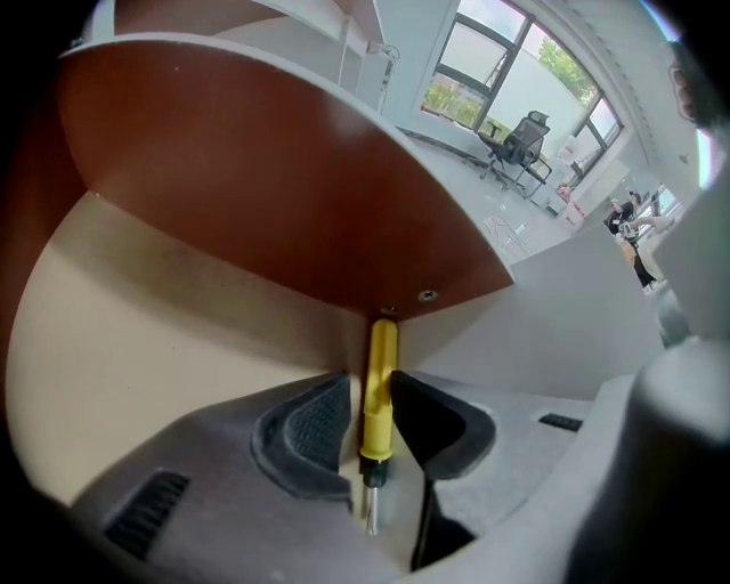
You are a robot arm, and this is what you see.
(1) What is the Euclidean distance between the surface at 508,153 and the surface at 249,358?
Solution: Roughly 2.78 m.
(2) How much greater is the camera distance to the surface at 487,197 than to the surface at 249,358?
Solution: Roughly 1.33 m.
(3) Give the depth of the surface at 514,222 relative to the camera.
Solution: Roughly 1.31 m.
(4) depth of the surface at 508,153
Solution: Roughly 1.42 m.
